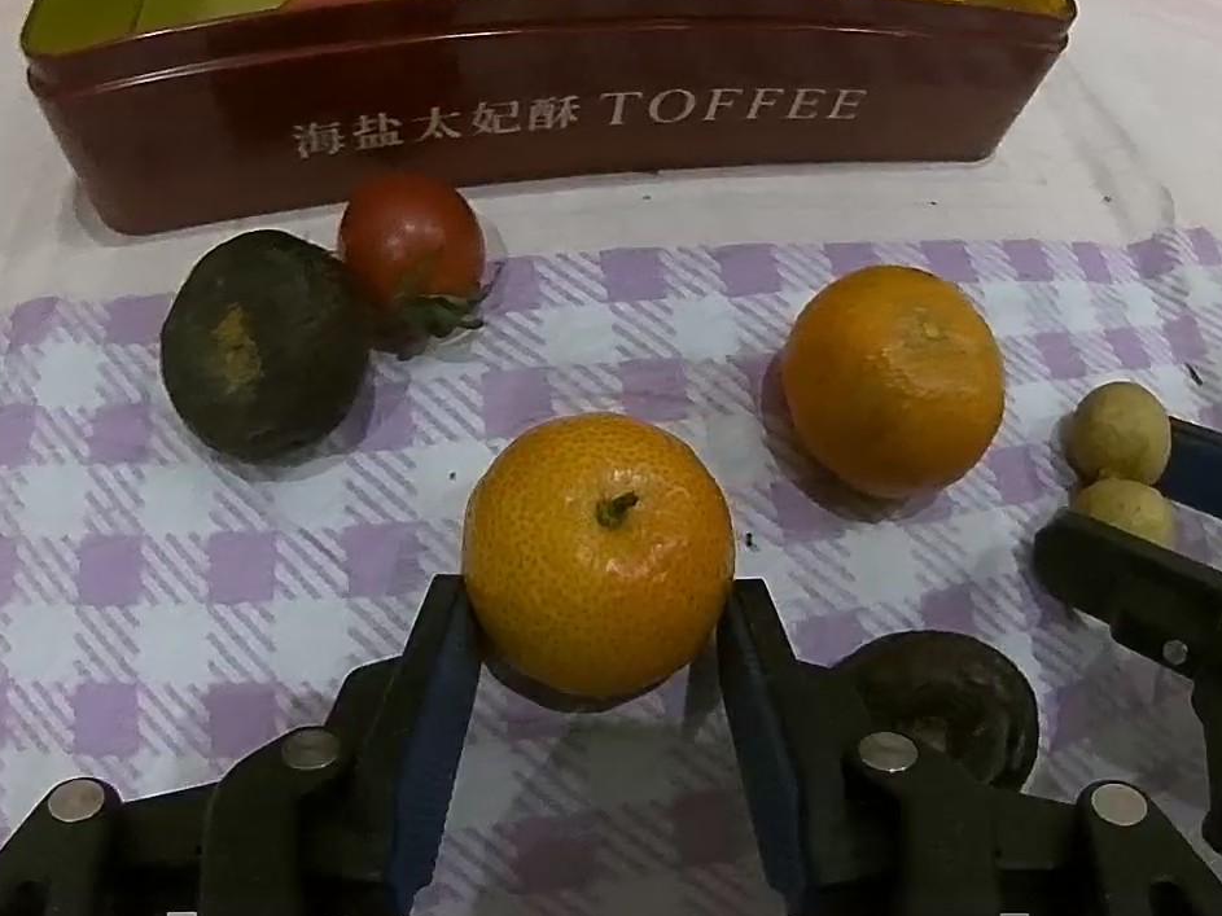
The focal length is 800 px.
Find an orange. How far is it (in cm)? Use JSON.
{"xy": [594, 534], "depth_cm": 10.7}
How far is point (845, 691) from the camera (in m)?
0.091
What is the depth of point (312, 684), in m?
0.119
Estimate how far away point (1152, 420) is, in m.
0.138
